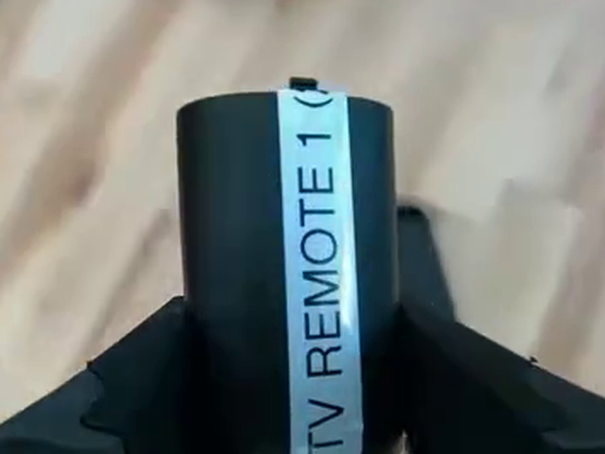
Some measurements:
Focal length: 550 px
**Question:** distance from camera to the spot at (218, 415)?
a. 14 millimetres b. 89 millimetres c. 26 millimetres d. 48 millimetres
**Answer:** b.

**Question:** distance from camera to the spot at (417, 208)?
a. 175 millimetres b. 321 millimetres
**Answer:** b.

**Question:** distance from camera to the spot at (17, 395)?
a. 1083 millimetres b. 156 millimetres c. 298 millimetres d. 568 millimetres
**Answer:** c.

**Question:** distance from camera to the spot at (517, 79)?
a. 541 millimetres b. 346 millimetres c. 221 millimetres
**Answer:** b.

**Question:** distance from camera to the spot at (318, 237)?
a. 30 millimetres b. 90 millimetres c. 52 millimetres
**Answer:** b.

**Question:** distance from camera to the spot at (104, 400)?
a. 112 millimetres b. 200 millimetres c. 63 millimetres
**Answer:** c.

